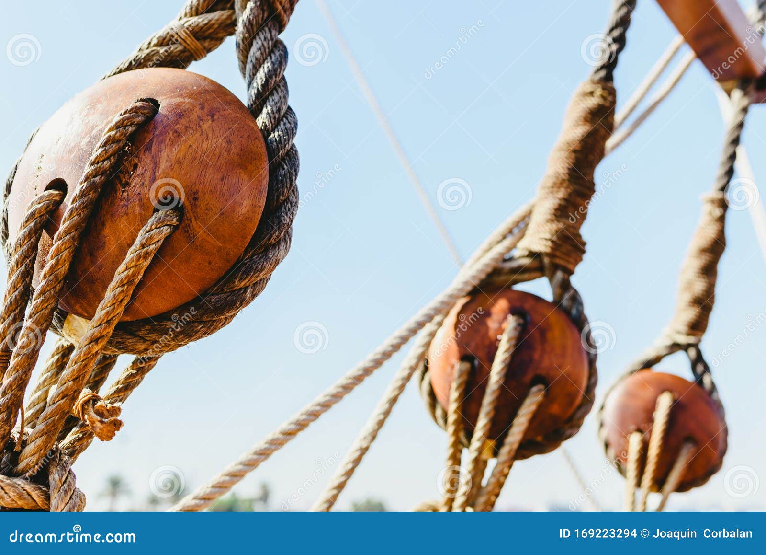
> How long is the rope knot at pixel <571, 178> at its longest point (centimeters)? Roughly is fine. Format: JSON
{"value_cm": 19}
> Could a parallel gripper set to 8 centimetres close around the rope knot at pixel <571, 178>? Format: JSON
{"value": true}
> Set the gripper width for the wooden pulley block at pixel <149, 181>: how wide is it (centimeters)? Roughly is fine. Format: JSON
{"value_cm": 17}
